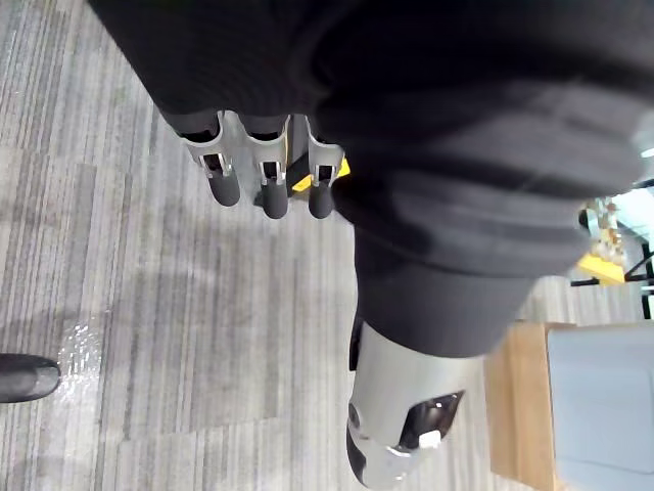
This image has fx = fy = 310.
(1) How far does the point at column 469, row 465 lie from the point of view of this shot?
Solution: About 104.8 cm
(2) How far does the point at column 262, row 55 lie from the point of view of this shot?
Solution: About 6.0 cm
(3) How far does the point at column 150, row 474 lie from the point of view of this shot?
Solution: About 52.3 cm
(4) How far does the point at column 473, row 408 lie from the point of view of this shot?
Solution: About 111.9 cm
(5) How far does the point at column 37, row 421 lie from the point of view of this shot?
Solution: About 45.6 cm
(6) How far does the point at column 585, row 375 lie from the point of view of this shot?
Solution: About 96.0 cm
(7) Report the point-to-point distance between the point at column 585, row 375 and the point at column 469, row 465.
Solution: About 47.5 cm
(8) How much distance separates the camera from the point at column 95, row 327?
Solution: About 51.1 cm
